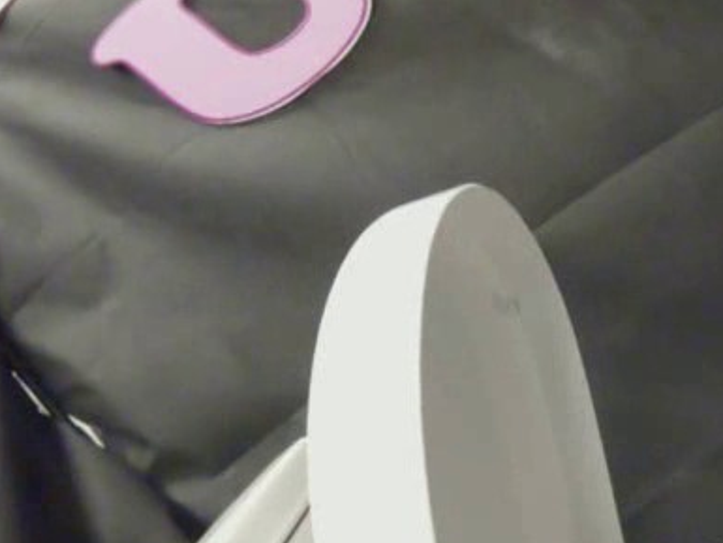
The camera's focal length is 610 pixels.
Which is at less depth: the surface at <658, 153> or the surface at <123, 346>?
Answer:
the surface at <658, 153>
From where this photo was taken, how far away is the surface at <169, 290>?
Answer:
70.3 centimetres
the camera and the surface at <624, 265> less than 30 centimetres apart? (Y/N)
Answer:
N
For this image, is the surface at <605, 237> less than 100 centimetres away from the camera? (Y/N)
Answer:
Y
